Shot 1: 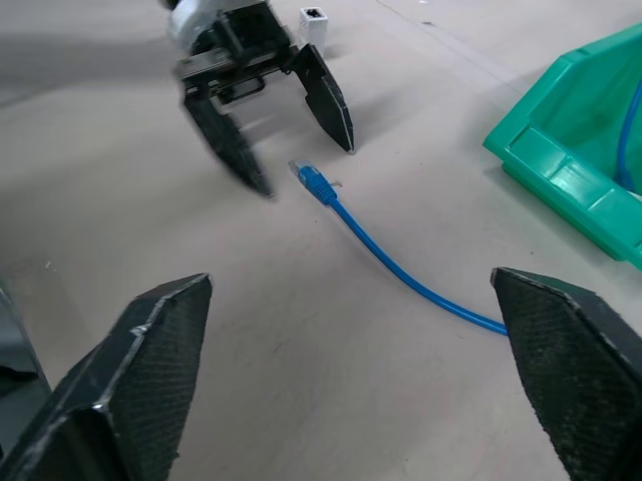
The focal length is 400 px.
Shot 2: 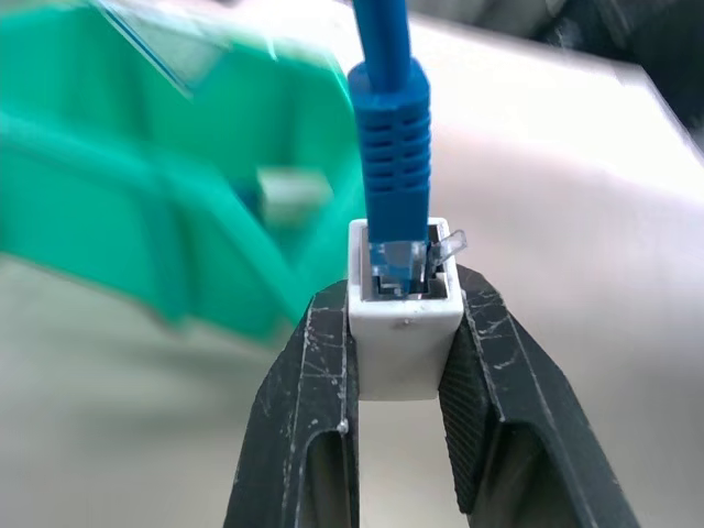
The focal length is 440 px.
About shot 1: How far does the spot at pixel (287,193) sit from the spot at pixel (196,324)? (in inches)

6 inches

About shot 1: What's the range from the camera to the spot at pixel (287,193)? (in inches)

9 inches

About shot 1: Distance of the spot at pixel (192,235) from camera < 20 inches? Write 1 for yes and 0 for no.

1

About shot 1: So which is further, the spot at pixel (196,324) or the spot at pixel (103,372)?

the spot at pixel (196,324)

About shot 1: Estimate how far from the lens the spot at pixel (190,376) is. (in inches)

3 inches

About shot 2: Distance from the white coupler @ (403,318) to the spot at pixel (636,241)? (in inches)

12 inches

